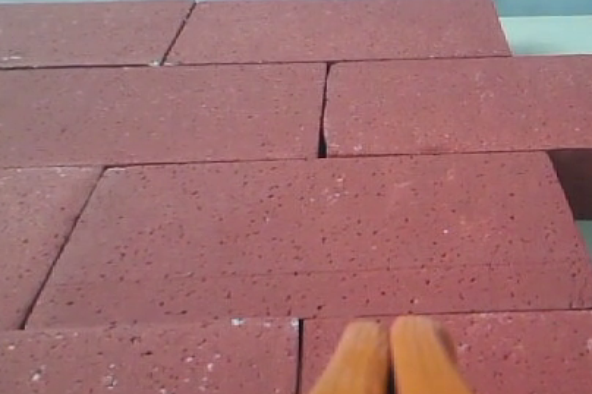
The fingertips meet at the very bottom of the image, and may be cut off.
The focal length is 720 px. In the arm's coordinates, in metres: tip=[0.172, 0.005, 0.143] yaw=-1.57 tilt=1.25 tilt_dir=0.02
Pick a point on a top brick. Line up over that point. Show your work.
Top brick: at (413, 25)
Where the gripper would land: below the picture
Gap right in the picture ≈ 0.011 m
Gap up in the picture ≈ 0.414 m
Picture right, in the arm's axes = (cos(yaw), sin(yaw)) = (cos(-1.57), sin(-1.57)) = (0.001, -1.000)
Picture up, in the arm's axes = (-sin(yaw), cos(yaw)) = (1.000, 0.001)
Move = gap right × picture right + gap up × picture up = 0.011 × (0.001, -1.000) + 0.414 × (1.000, 0.001) = (0.414, -0.011) m
New position = tip + move = (0.172, 0.005) + (0.414, -0.011) = (0.586, -0.006) m
Distance to move = √(0.414² + (-0.011)²) = 0.414 m
Lined up to begin with (within 0.02 m)? 0.414 ≥ 0.02, so no
